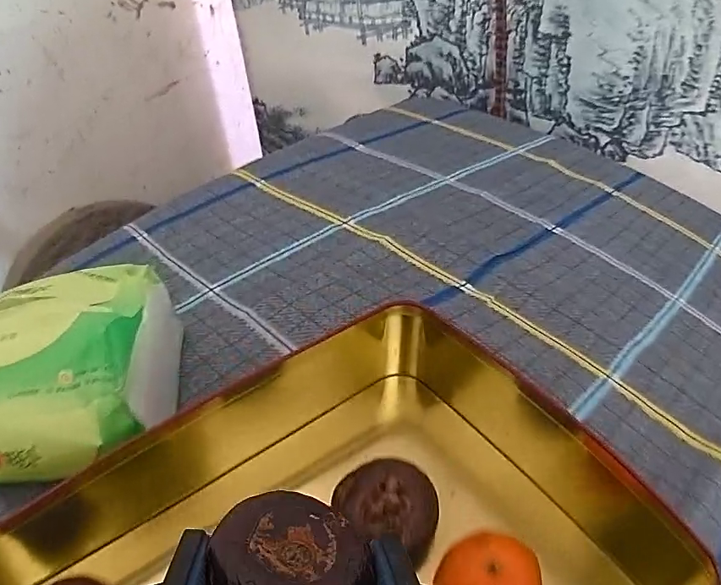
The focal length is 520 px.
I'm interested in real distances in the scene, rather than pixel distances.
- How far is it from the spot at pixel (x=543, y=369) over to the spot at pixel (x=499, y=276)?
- ~0.080 m.
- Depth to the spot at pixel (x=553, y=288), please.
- ~0.311 m.
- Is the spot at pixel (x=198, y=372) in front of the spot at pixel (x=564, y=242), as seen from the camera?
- Yes.
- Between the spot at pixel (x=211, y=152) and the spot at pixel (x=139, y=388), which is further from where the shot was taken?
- The spot at pixel (x=211, y=152).
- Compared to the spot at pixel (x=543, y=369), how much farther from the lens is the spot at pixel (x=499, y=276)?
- ~0.062 m.
